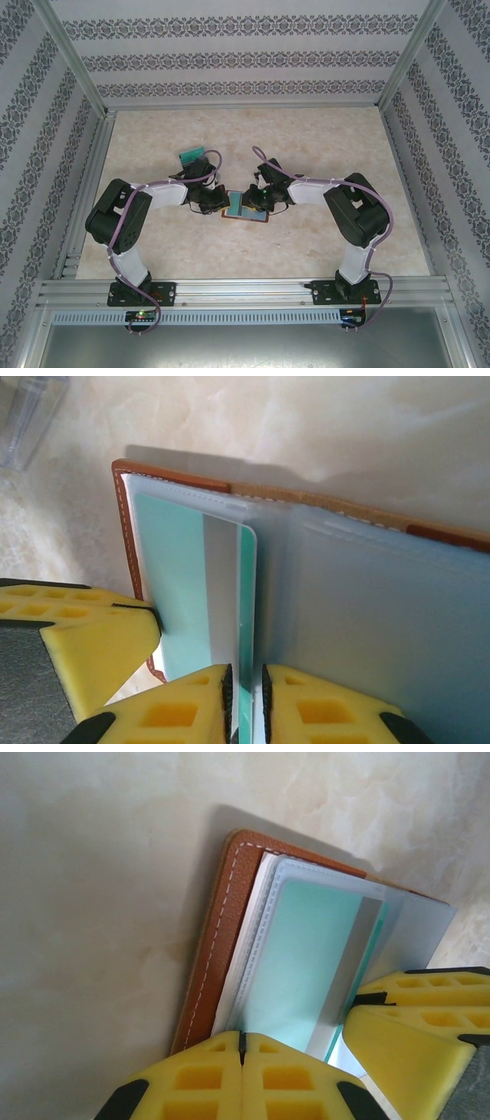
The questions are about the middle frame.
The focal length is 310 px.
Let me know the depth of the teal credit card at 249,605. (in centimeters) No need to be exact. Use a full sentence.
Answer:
The range from the camera to the teal credit card at 249,605 is 9 centimeters.
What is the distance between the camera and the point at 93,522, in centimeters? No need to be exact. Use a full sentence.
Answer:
From the viewpoint of this photo, the point at 93,522 is 15 centimeters away.
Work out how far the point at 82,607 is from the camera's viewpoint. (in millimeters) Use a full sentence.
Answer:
The camera sees the point at 82,607 at a depth of 114 millimeters.
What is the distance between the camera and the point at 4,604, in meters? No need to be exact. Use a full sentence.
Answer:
From the viewpoint of this photo, the point at 4,604 is 0.11 meters away.
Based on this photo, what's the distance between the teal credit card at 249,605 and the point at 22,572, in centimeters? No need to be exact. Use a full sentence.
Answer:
The estimated distance from the point at 22,572 to the teal credit card at 249,605 is 28 centimeters.
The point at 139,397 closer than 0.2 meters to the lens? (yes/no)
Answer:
Yes
